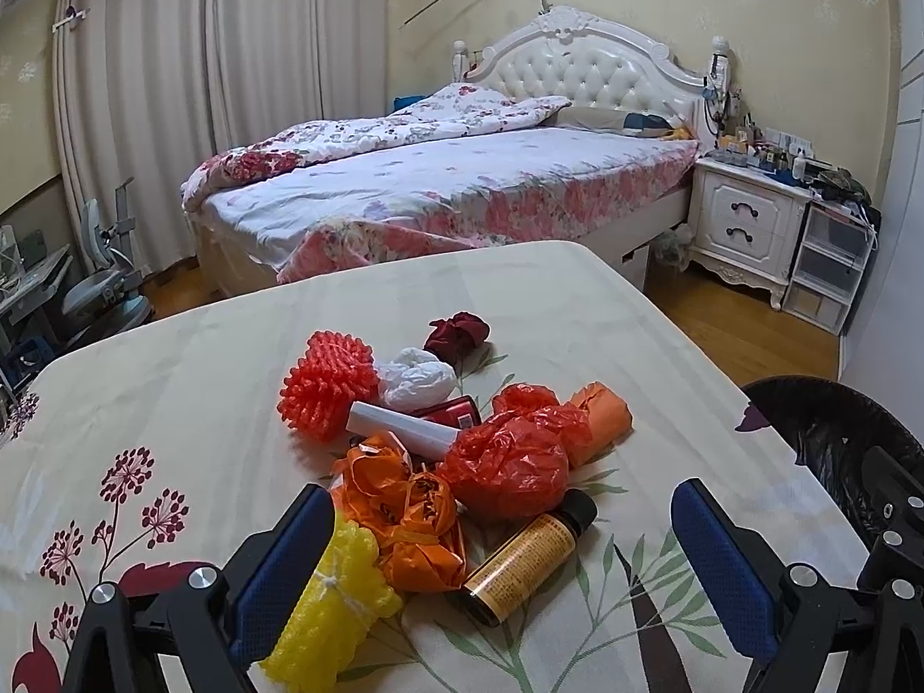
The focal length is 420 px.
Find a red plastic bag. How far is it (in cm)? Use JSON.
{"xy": [504, 466], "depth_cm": 16.6}
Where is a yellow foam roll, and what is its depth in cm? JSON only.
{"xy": [345, 595], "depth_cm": 12.4}
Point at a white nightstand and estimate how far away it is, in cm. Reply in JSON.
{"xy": [746, 217], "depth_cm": 145.2}
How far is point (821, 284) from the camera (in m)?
1.38
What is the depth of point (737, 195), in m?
1.43
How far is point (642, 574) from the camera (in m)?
0.16
